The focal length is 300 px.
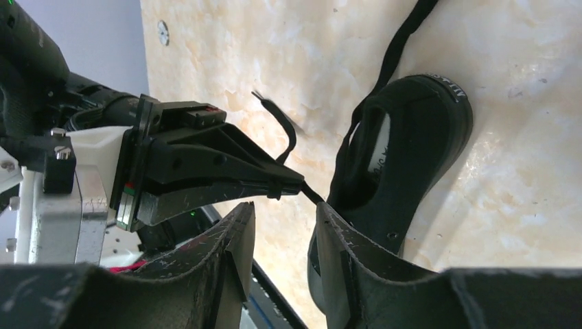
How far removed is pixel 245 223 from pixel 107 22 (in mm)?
652

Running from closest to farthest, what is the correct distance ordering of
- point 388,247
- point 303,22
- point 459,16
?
point 459,16 < point 388,247 < point 303,22

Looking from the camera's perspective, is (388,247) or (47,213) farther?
(388,247)

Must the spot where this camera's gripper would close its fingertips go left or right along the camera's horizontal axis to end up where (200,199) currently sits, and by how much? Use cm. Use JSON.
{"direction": "left", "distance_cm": 5.6}

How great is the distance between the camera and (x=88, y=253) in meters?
0.121

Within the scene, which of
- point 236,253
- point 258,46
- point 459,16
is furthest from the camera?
point 258,46

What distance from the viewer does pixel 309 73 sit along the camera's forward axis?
28.3 centimetres

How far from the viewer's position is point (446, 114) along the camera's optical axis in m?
0.168

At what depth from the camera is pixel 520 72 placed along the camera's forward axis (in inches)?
6.44

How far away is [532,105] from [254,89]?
0.272 m

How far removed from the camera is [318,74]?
0.276 metres

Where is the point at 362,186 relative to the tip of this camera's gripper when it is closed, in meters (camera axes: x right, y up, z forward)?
(0.053, 0.007, 0.055)

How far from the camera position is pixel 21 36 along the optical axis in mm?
149

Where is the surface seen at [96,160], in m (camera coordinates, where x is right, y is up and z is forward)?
(-0.094, 0.003, 0.142)

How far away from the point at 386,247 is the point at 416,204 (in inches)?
1.63

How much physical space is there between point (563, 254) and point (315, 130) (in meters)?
0.207

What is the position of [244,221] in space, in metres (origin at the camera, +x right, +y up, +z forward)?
(-0.018, -0.021, 0.114)

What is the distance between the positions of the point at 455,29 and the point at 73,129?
0.241 metres

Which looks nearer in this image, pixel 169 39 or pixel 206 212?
pixel 169 39

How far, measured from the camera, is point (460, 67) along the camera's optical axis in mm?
185

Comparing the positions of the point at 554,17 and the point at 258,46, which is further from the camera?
the point at 258,46

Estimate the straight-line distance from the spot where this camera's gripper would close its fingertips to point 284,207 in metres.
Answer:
0.240

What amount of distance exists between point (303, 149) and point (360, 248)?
0.240 metres

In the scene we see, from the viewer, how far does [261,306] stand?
53.2cm

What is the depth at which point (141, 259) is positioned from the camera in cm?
52.3

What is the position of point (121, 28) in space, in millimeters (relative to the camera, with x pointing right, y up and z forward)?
(-347, 282, 598)

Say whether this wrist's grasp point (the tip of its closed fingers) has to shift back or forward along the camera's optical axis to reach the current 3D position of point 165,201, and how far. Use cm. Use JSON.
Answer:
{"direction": "forward", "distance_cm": 2.3}
